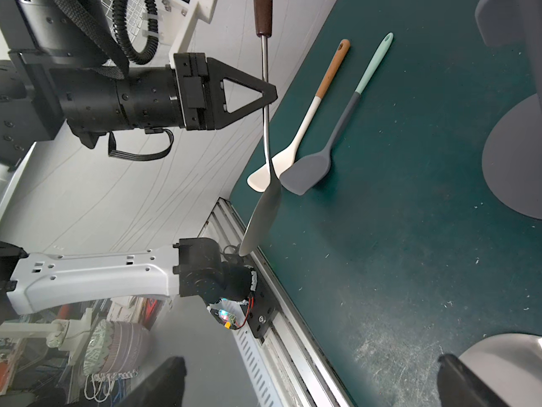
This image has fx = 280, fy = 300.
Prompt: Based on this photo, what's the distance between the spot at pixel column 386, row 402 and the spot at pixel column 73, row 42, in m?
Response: Straight line: 0.443 meters.

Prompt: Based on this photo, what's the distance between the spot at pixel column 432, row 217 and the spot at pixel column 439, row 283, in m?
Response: Straight line: 0.076 meters.

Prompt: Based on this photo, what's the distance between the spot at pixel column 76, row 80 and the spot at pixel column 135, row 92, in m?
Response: Straight line: 0.045 meters.

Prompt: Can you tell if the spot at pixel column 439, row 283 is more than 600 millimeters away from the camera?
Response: No.

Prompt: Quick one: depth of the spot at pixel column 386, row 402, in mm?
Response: 297 millimeters, roughly.

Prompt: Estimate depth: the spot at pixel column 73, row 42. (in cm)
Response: Roughly 26.1 centimeters from the viewpoint.

